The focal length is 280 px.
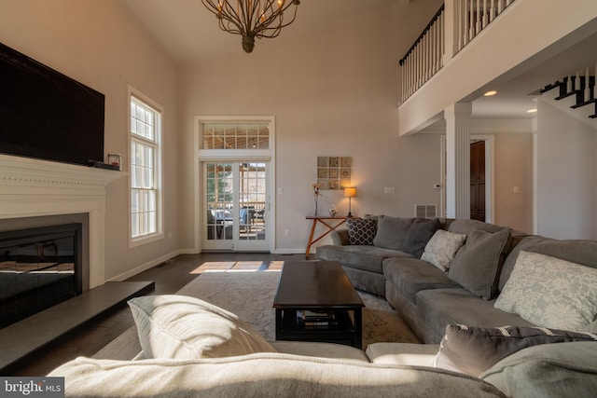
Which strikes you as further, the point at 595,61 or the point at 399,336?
the point at 595,61

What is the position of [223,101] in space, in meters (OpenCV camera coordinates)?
(-1.48, -1.93, 5.43)

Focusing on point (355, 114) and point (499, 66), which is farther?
point (355, 114)

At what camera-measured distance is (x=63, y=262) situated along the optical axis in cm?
274

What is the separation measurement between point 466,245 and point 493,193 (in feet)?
13.6

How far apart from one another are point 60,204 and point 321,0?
187 inches

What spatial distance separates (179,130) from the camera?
5410 millimetres

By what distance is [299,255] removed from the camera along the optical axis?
5285mm

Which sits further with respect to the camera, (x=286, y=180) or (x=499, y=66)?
(x=286, y=180)

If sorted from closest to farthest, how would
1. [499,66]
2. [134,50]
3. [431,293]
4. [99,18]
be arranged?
[431,293], [499,66], [99,18], [134,50]

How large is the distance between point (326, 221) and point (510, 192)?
3.75 meters

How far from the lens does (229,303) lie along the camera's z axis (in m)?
2.91

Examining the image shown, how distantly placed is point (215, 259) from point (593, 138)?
242 inches

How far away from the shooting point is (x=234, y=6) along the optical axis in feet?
13.8

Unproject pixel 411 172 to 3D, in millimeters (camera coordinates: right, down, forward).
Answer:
(2276, -525, 5543)

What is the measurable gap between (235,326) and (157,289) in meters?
3.15

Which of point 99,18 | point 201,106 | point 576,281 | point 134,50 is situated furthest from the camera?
point 201,106

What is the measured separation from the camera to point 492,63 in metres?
2.81

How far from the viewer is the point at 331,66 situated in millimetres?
5484

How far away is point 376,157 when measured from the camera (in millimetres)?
5516

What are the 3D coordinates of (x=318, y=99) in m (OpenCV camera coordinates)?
(0.40, -1.98, 5.49)

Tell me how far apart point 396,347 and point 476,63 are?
3.22 metres

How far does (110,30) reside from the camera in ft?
11.5
